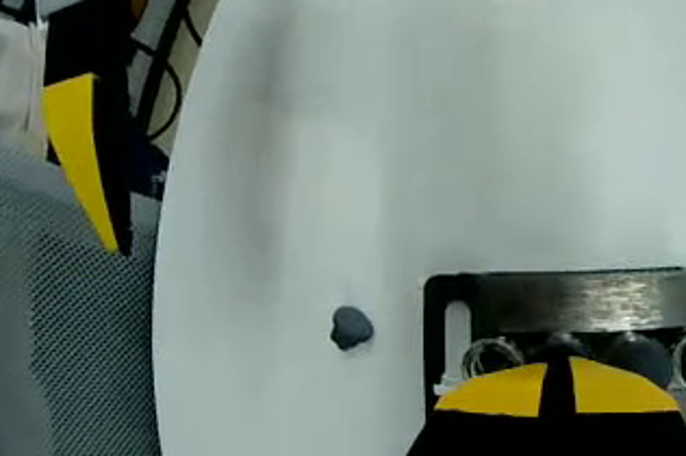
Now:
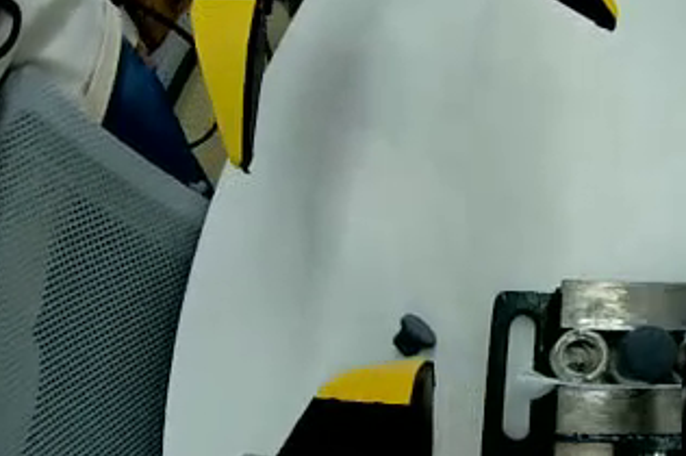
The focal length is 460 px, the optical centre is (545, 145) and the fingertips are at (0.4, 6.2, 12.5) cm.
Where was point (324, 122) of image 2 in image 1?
[255, 116]
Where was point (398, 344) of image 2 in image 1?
[335, 340]
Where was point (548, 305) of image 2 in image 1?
[475, 297]
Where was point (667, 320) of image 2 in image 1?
[603, 319]
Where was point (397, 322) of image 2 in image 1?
[331, 317]
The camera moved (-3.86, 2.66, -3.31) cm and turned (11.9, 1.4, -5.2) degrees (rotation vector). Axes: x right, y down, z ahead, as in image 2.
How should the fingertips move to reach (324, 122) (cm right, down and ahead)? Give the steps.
Match in image 1: (255, 116)
Lens distortion: too large to triangulate
Estimated depth: about 25.9 cm
Right of the camera: about -13.5 cm
Down from the camera: about -1.4 cm
From the fingertips = (right, down, depth) - fingertips = (-13.5, -1.4, 25.9) - (0.4, 6.2, 12.5) = (-13.9, -7.6, 13.4) cm
Would closing now pinch that exact spot? no
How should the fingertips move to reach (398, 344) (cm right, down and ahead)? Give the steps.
Match in image 1: (335, 340)
Lens distortion: too large to triangulate
Estimated depth: about 18.6 cm
Right of the camera: about -6.6 cm
Down from the camera: about 9.0 cm
From the fingertips = (right, down, depth) - fingertips = (-6.6, 9.0, 18.6) - (0.4, 6.2, 12.5) = (-7.0, 2.8, 6.1) cm
Would closing now pinch that exact spot? no
